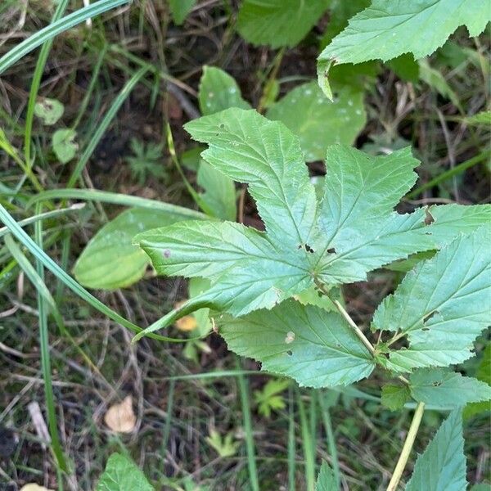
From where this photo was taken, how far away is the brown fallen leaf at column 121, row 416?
It's 0.55 meters away.
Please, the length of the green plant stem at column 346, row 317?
Around 0.04 meters long.
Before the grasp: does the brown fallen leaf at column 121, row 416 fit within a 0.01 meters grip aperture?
no
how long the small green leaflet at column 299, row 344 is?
It's 0.07 meters long.
